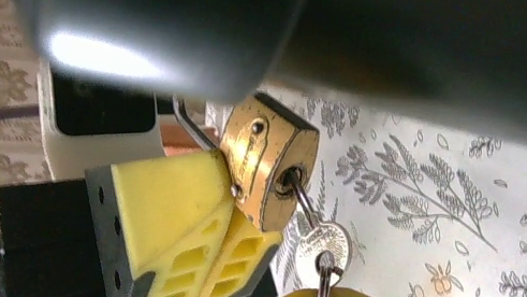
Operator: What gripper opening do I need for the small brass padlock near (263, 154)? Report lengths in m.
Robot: 0.027 m
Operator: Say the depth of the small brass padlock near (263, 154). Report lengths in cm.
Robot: 10.5 cm
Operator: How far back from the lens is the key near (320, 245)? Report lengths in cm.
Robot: 10.3 cm
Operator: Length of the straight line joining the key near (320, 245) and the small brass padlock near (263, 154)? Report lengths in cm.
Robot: 2.6 cm
